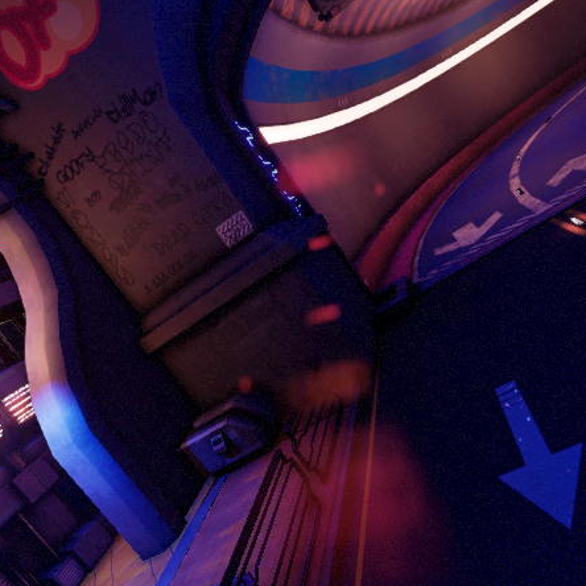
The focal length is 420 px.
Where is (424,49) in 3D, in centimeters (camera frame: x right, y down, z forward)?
(1092, -2018, 3329)

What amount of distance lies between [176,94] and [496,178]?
18.4 metres

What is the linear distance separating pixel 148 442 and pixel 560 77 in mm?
47790

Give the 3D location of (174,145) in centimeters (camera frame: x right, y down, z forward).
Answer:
(-295, -375, 1076)

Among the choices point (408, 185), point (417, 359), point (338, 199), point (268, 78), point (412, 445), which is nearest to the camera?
point (412, 445)

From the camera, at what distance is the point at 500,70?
3786 centimetres

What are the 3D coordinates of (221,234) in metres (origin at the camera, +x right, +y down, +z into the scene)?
(-1.85, -1.57, 11.22)

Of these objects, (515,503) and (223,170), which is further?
(223,170)

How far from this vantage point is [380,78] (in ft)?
98.5

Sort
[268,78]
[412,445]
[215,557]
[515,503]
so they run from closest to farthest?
[515,503], [412,445], [215,557], [268,78]

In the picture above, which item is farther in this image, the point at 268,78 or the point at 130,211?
the point at 268,78

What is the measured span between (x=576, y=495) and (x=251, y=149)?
11.6 m

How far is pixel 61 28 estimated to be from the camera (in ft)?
34.5

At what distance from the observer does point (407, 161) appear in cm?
3027

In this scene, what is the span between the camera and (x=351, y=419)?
30.1 feet

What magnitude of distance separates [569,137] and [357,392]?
18676mm

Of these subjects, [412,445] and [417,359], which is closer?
[412,445]

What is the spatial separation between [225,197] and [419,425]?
7.08 m

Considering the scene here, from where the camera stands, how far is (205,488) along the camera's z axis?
11038 millimetres

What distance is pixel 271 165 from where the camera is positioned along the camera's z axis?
14762mm

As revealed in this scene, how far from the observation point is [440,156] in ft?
109

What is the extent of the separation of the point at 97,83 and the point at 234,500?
10.5 metres

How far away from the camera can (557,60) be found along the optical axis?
39142 millimetres
